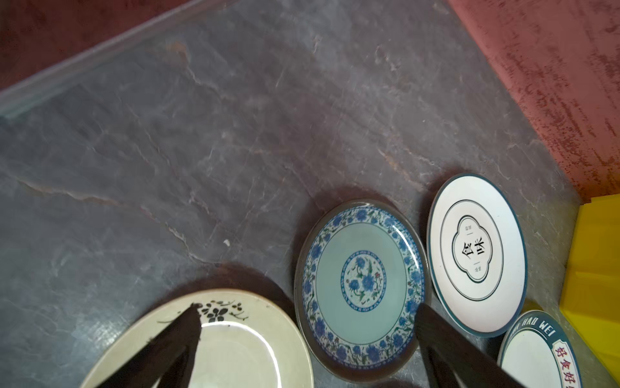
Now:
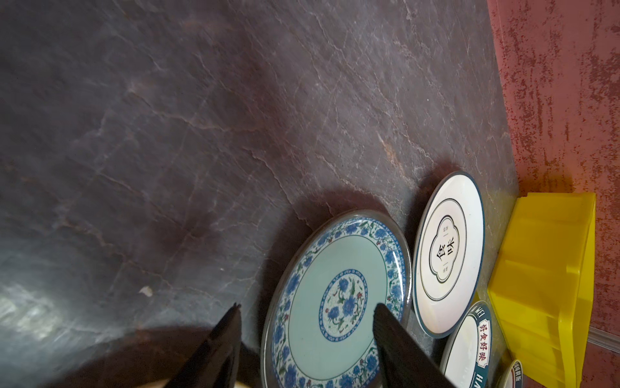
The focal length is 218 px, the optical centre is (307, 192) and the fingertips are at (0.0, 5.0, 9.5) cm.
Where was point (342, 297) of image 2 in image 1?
[360, 273]
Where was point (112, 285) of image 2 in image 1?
[211, 235]
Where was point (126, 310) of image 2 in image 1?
[217, 252]
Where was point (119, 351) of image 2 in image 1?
[212, 276]
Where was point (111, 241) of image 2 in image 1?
[211, 211]
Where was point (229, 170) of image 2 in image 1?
[271, 175]
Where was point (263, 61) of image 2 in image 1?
[289, 113]
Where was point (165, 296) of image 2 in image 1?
[236, 247]
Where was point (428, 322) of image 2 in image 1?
[462, 317]
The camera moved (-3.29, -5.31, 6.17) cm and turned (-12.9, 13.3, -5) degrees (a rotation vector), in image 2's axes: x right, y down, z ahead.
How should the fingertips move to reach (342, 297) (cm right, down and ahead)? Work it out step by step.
Same point in image 1: (360, 273)
Lens distortion: small
Corrected for the turn = (360, 273) rotated by (12.9, -13.3, 5) degrees = (302, 221)
Disparity in y = 221 - 297 = -76 px
Pixels from centre = 221 - 192 = 29 px
Depth = (focal length · move down - pixels from centre · move ahead) / disparity = (218 · (-5.31) - 29 · 6.17) / (-76) = (-1157.58 - 178.93) / (-76) = -1336.51 / (-76) = 17.6 cm
Right of the camera ≈ 2.8 cm
Down from the camera ≈ 7.9 cm
From the fingertips = (right, down, depth) - fingertips = (2.8, 7.9, 17.6) - (0.0, 5.0, 9.5) = (2.8, 2.9, 8.1) cm
Is that point where the fingertips would close? no
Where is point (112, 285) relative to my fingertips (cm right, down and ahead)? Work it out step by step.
Same point in image 1: (211, 235)
Lens distortion: small
Corrected for the turn = (211, 235) rotated by (12.9, -13.3, 5) degrees = (143, 176)
Disparity in y = 176 - 285 = -109 px
Pixels from centre = 176 - 192 = -16 px
Depth = (focal length · move down - pixels from centre · move ahead) / disparity = (218 · (-5.31) - (-16) · 6.17) / (-109) = (-1157.58 - (-98.72)) / (-109) = -1058.86 / (-109) = 9.7 cm
Right of the camera ≈ -8.7 cm
Down from the camera ≈ 3.9 cm
From the fingertips = (right, down, depth) - fingertips = (-8.7, 3.9, 9.7) - (0.0, 5.0, 9.5) = (-8.7, -1.1, 0.2) cm
Is that point where the fingertips would close? no
